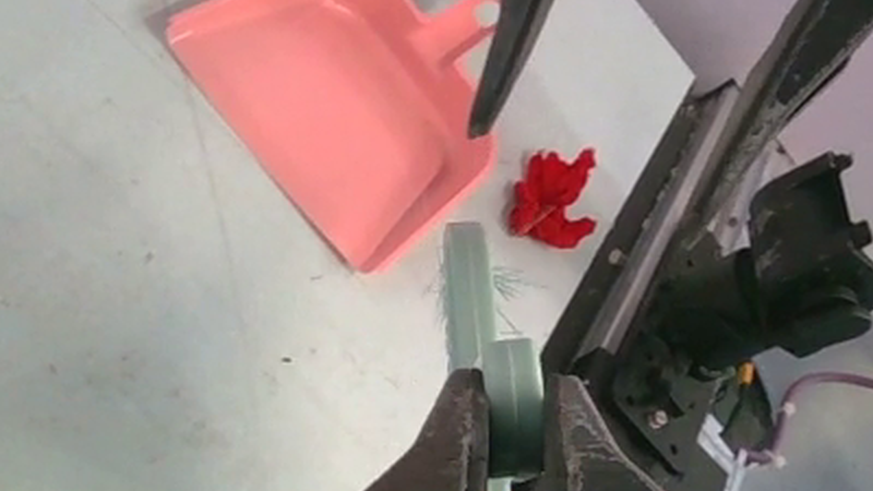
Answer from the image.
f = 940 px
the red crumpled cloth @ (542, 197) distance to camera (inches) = 21.3
